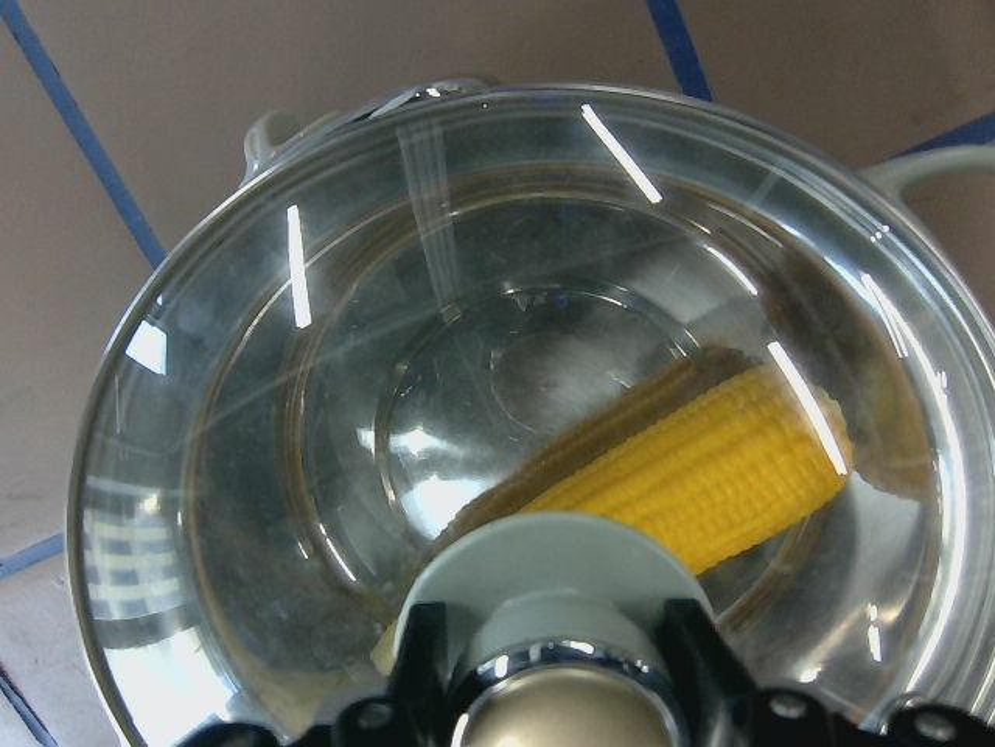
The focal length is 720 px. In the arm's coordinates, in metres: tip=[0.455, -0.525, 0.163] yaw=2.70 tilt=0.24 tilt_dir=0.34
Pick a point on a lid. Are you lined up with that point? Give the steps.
Lid: pixel (311, 389)
Going straight down, the gripper lands at: (578, 495)
Gap right in the image: about -0.093 m
Gap up in the image: about 0.030 m
Image right, in the arm's axes = (cos(yaw), sin(yaw)) = (cos(2.70), sin(2.70)) = (-0.904, 0.427)
Image up, in the arm's axes = (-sin(yaw), cos(yaw)) = (-0.427, -0.904)
Move = gap right * image right + gap up * image up = -0.093 * (-0.904, 0.427) + 0.030 * (-0.427, -0.904) = (0.071, -0.067) m
Target = tip + move = (0.455, -0.525) + (0.071, -0.067) = (0.526, -0.592) m
Distance to move = sqrt(0.071^2 + (-0.067)^2) = 0.098 m
Lined up (within 0.02 m)? 0.098 >= 0.02, so no
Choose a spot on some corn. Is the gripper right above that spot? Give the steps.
Corn: pixel (700, 466)
Going straight down, the gripper lands at: (578, 495)
Gap right in the image: about 0.037 m
Gap up in the image: about 0.012 m
Image right, in the arm's axes = (cos(yaw), sin(yaw)) = (cos(2.70), sin(2.70)) = (-0.904, 0.427)
Image up, in the arm's axes = (-sin(yaw), cos(yaw)) = (-0.427, -0.904)
Move = gap right * image right + gap up * image up = 0.037 * (-0.904, 0.427) + 0.012 * (-0.427, -0.904) = (-0.039, 0.005) m
Target = tip + move = (0.455, -0.525) + (-0.039, 0.005) = (0.416, -0.520) m
Distance to move = sqrt((-0.039)^2 + 0.005^2) = 0.039 m
Lined up (within 0.02 m)? 0.039 >= 0.02, so no
